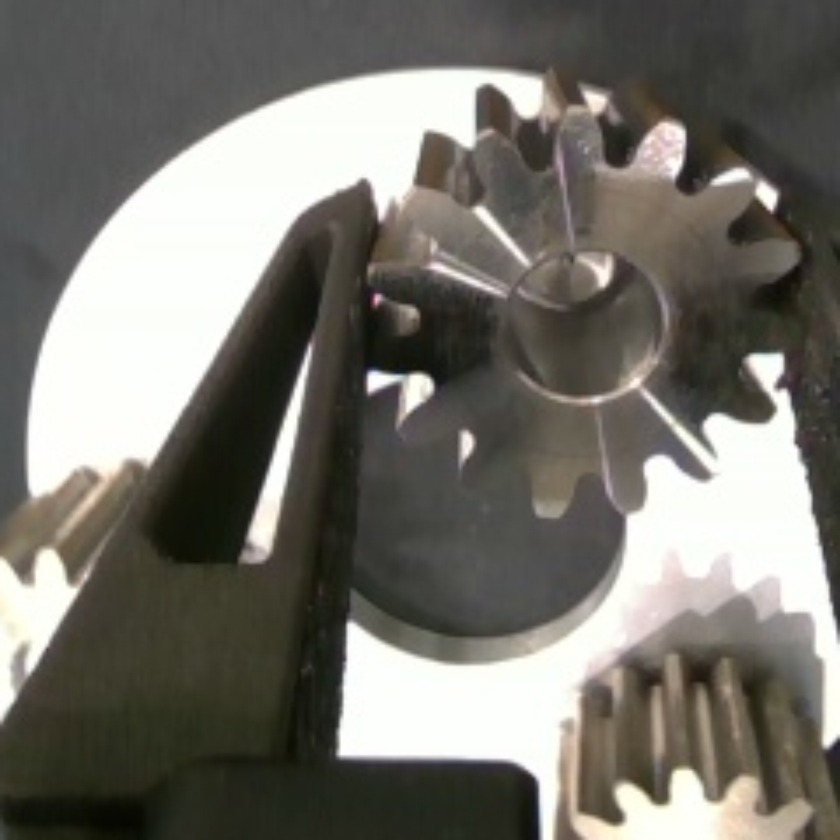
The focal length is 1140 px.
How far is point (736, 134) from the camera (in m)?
0.16
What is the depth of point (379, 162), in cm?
16.4
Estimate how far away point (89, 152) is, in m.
0.17
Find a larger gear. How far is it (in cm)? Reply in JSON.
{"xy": [589, 257], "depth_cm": 11.0}
